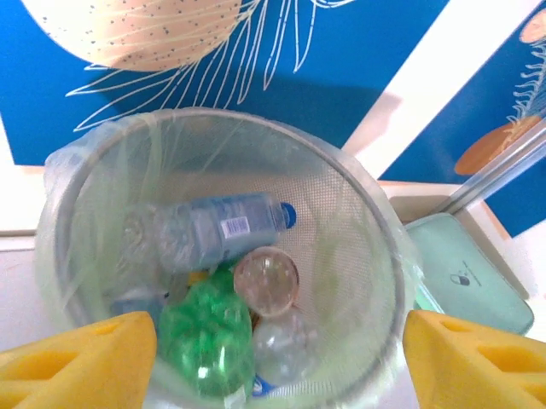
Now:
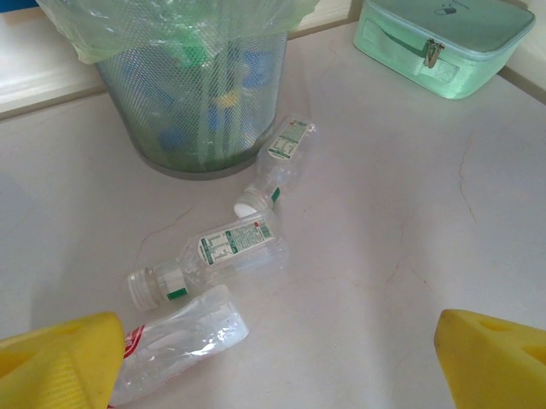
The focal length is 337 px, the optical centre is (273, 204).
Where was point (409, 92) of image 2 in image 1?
hidden
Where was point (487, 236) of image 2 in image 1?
out of view
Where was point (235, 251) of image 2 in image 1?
out of view
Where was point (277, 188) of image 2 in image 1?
out of view
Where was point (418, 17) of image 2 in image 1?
[435, 283]
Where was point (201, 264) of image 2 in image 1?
out of view
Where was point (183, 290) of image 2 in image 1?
out of view
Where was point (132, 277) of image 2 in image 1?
out of view
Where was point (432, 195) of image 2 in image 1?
out of view
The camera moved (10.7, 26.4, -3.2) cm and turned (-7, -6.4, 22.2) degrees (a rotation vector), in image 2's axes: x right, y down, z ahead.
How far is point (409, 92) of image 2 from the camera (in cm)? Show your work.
Match in image 1: hidden, so can't triangulate
Depth by eye ≈ 59.5 cm
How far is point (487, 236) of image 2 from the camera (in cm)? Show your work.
Match in image 1: out of view, so can't triangulate
Depth by eye ≈ 42.7 cm
